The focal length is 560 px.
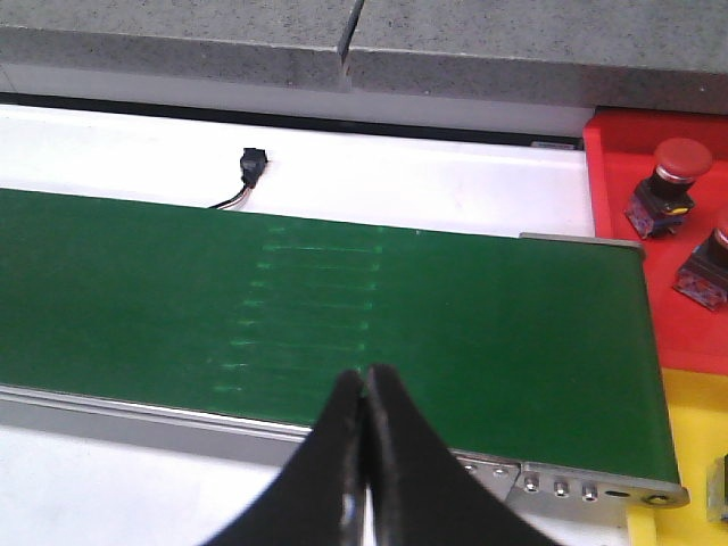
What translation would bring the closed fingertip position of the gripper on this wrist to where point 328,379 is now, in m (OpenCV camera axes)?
(-0.021, 0.035, 0.199)

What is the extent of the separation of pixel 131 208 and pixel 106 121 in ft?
0.76

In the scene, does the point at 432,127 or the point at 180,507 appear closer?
the point at 180,507

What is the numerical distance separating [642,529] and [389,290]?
18.6 cm

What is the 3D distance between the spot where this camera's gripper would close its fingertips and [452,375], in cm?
20.4

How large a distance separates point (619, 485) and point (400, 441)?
0.24 meters

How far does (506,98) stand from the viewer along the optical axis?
482 mm

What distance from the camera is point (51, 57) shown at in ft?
1.77

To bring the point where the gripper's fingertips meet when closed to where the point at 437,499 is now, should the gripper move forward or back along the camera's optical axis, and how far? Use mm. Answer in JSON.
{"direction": "back", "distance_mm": 48}

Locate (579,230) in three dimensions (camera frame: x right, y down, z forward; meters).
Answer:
(0.180, -0.024, 0.462)

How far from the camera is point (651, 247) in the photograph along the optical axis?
0.44 metres

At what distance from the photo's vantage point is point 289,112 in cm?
55.3

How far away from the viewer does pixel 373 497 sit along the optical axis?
9.0 centimetres

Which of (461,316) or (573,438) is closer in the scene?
(573,438)

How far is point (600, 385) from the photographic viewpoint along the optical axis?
306 millimetres

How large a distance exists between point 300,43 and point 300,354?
0.928 ft

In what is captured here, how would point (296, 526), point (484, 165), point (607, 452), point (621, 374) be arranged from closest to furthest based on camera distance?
point (296, 526), point (607, 452), point (621, 374), point (484, 165)

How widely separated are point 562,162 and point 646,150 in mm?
72

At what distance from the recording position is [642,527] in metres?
0.30

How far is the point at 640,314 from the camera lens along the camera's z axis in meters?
0.33

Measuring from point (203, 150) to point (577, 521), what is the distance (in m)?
0.44

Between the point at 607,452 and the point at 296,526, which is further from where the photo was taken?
the point at 607,452

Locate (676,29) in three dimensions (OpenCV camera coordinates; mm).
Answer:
(260, -190, 465)

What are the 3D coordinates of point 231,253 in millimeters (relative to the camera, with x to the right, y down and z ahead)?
(-86, -5, 374)

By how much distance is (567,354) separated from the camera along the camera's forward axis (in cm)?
31.8

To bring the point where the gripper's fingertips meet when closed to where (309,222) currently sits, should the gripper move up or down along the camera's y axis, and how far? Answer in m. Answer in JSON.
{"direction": "up", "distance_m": 0.058}

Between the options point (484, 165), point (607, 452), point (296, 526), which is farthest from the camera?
point (484, 165)
